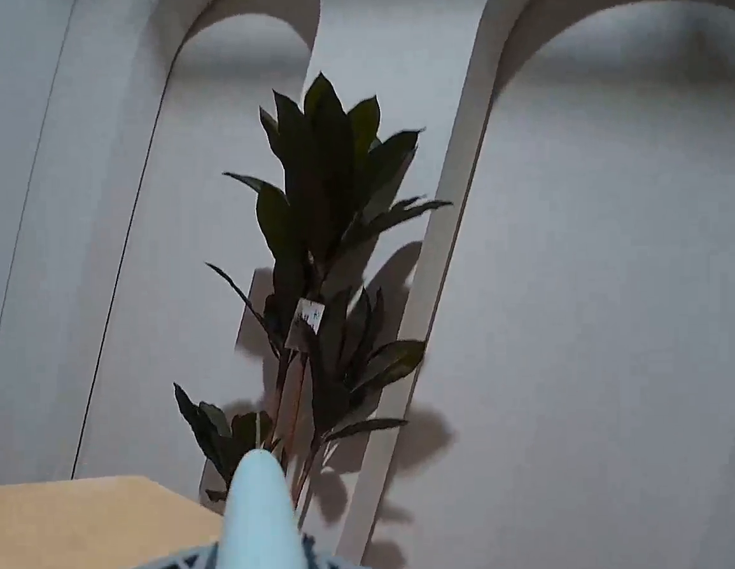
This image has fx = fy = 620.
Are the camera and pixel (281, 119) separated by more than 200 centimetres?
no
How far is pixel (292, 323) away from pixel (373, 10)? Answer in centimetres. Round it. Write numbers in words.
ninety-four centimetres
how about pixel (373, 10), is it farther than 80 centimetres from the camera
yes
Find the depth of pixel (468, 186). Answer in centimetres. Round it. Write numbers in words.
one hundred eighty centimetres
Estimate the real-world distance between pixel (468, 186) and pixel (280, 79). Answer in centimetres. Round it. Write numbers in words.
eighty centimetres
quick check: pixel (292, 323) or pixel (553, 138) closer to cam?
pixel (292, 323)
